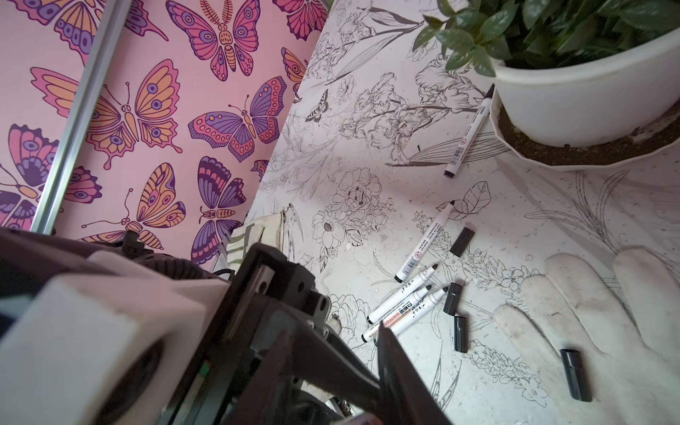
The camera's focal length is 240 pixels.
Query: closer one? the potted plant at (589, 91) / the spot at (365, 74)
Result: The potted plant at (589, 91).
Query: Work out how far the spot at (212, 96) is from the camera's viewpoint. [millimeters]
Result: 621 millimeters.
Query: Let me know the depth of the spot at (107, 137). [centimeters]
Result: 53.1 centimeters.
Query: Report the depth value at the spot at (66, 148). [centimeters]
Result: 48.0 centimeters.
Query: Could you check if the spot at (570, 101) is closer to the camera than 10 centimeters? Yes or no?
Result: No.
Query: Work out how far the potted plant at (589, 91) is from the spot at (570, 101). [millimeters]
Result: 12 millimeters.
